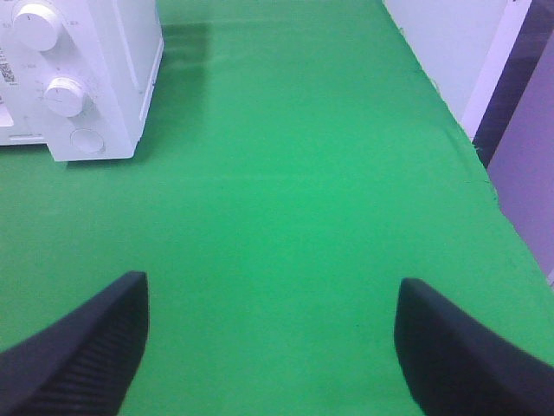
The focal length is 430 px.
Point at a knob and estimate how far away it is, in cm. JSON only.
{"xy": [66, 95], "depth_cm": 43.9}
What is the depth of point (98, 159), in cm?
51.8
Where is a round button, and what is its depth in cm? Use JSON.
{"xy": [87, 140], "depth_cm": 49.8}
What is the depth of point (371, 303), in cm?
39.5
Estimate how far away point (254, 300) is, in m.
0.399
